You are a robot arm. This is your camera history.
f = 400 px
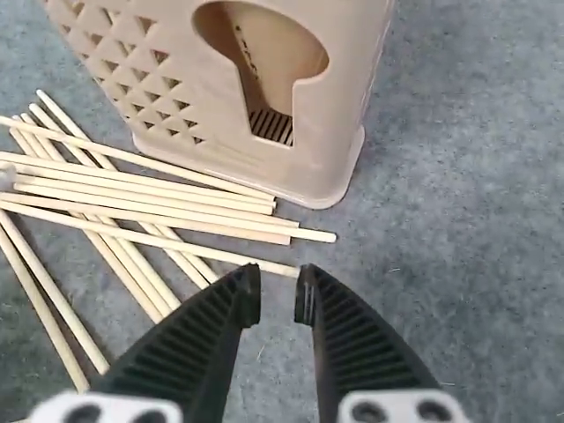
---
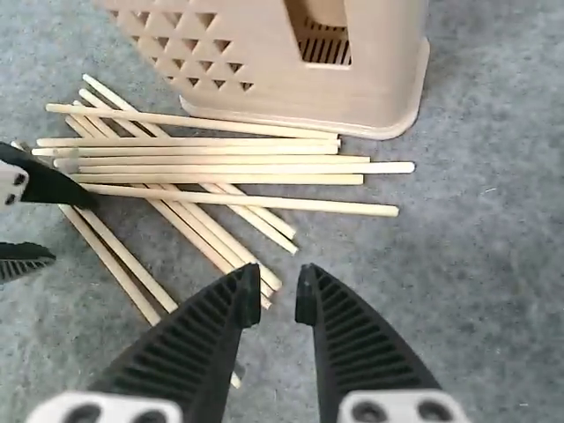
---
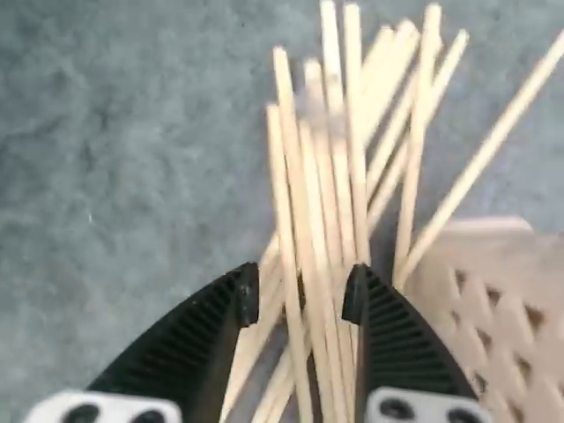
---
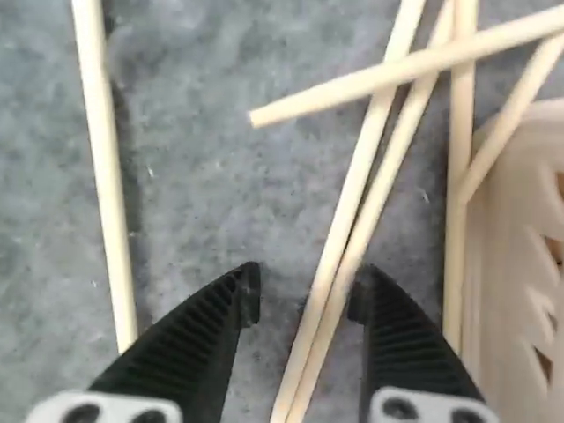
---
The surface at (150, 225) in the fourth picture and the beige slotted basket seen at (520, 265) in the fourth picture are 4 inches apart.
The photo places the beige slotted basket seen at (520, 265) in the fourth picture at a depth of 4 inches.
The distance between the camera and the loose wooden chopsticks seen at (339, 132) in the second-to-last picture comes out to 6 inches.
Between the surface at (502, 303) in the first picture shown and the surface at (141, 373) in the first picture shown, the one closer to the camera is the surface at (141, 373) in the first picture shown.
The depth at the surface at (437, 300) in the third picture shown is 6 inches.
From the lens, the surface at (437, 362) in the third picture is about 3 inches away.
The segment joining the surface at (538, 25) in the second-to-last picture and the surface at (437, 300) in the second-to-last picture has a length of 5 inches.
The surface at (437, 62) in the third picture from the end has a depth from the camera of 9 inches.
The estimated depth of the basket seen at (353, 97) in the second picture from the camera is 8 inches.
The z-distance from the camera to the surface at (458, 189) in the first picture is 10 inches.
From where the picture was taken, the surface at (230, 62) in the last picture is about 4 inches away.
